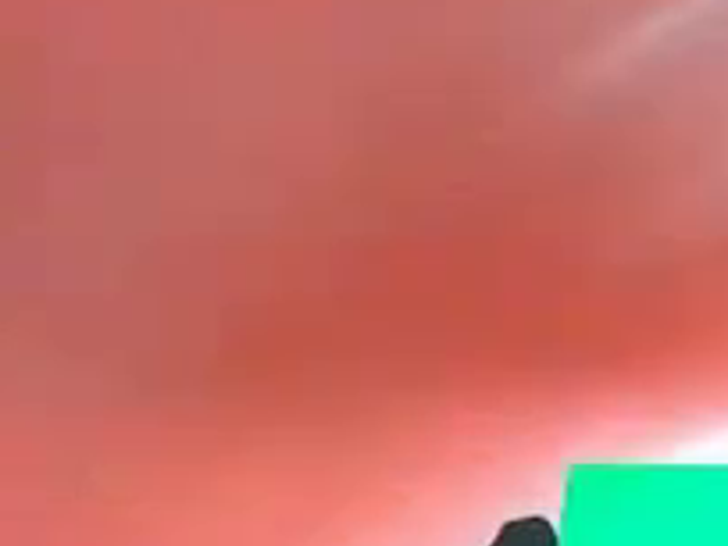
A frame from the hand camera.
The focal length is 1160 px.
Is it more than 40 cm from the camera to the point at (504, 312)?
Answer: No
What's the range from the camera to the point at (315, 476)? Give it in cm. No need to be exact.
Answer: 18 cm
what depth is the point at (672, 273) at
Give it in cm. No need to be exact.
Answer: 17 cm
From where this photo was taken, how far away is the point at (694, 23)? Give it in cm. No need to be exact.
Answer: 16 cm
Estimate the camera's range to the point at (101, 162). Give it in cm. No need to be exact.
Answer: 17 cm
